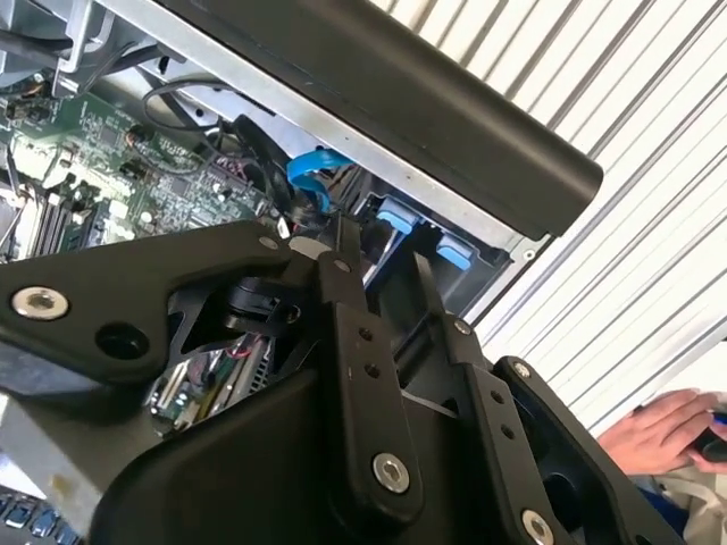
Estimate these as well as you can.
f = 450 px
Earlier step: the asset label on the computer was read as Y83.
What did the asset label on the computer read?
The asset label read Y83.
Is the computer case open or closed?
Open
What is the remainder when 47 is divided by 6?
5
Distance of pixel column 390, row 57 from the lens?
15.8 cm.
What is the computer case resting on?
The computer case is on a pale surface with long parallel grooves.
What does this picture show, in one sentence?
A black robotic gripper is reaching into an open computer case that sits on a pale, grooved surface, with a person's hand visible at the right edge.
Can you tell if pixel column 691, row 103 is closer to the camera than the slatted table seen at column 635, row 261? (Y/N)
Y.
